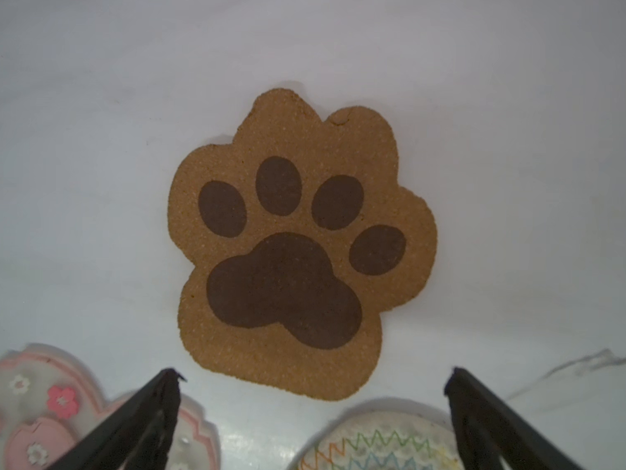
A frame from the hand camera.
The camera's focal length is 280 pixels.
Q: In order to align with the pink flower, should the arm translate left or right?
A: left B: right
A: A
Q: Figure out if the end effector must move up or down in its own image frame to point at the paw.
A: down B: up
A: B
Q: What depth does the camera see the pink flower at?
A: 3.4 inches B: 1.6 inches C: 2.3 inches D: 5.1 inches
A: D
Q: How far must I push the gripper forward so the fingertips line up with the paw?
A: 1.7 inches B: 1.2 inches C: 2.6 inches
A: A
